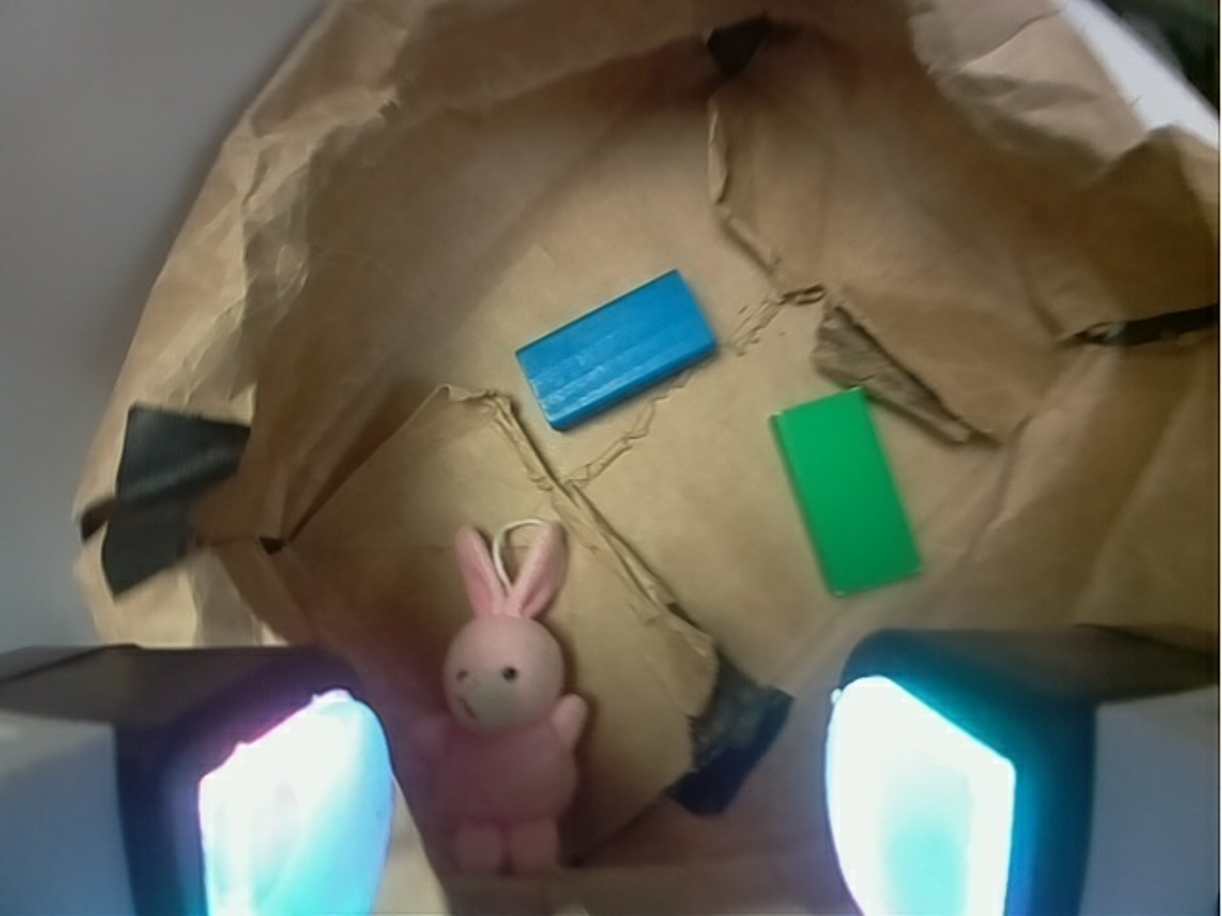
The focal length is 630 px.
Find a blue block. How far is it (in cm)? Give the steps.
Pixel: (652, 333)
Opposite edges: (535, 393), (698, 309)
Size in the image = √((698 - 535)² + (393 - 309)²) = 183 px
Real size ≈ 6.1 cm
Depth = focal length · real size / size in the image = 630 · 6.1 / 183 = 21.0 cm
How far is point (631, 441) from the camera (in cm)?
22.4
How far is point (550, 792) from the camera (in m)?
0.19
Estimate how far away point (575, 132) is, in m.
0.22
